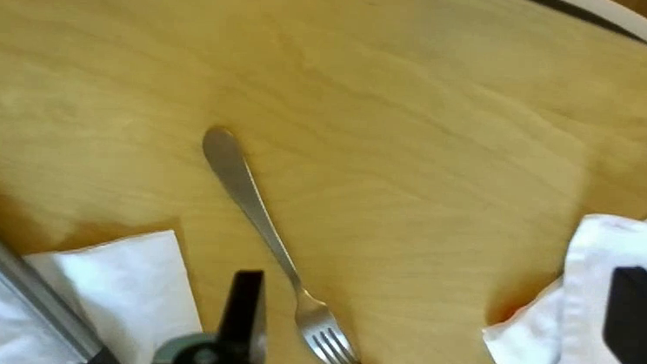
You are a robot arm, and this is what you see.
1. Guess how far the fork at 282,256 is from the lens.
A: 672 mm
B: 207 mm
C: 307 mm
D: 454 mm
D: 454 mm
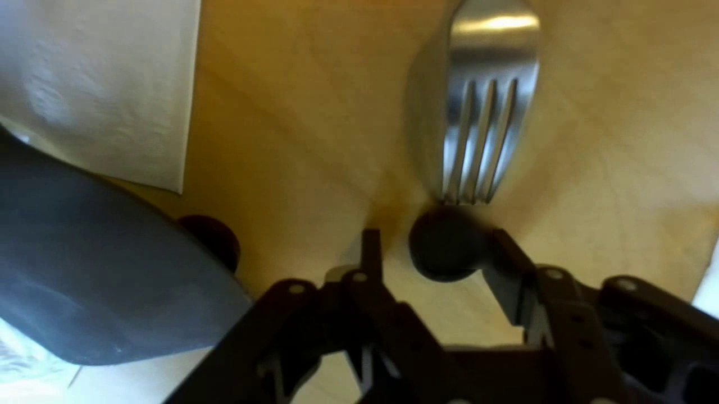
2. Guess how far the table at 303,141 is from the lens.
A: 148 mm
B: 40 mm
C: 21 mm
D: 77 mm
A: 148 mm
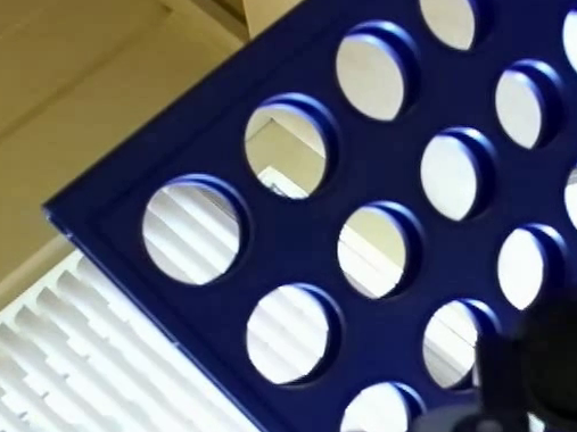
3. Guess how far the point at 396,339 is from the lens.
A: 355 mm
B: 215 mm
B: 215 mm
